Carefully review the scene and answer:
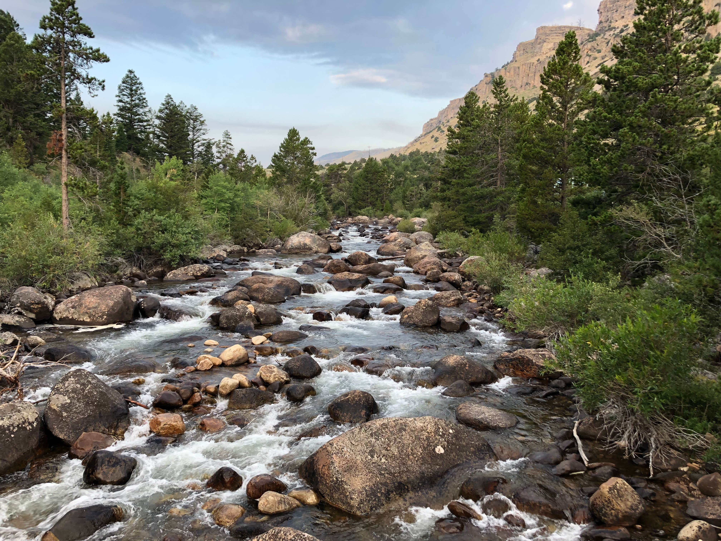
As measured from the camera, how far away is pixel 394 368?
12039 mm

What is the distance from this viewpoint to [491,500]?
650 cm

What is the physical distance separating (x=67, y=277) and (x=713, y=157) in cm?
2275

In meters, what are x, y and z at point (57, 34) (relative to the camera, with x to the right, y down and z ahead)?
(-14.63, -11.36, 20.25)

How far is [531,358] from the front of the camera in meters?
11.6

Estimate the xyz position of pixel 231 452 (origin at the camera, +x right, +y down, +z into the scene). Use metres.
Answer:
(-2.45, 3.45, 7.96)

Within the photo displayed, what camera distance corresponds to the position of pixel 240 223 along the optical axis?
130 ft

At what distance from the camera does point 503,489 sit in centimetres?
677

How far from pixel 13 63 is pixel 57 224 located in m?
40.9

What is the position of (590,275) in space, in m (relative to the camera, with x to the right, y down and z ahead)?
(8.39, 0.19, 15.27)

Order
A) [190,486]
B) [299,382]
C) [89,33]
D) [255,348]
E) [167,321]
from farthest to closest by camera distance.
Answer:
[89,33] > [167,321] > [255,348] > [299,382] > [190,486]

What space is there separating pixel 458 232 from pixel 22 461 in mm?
32534

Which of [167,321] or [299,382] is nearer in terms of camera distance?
[299,382]

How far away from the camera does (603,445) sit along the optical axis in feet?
25.4

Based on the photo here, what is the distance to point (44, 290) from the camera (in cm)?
1791

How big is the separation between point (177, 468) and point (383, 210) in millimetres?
68604

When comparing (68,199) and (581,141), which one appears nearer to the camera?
(581,141)

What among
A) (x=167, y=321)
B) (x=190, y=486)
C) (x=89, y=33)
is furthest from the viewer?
(x=89, y=33)

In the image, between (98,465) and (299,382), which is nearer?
(98,465)

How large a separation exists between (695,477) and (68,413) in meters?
10.9

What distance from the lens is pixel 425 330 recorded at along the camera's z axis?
15812mm

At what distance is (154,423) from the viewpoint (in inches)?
339

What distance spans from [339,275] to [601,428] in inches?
668
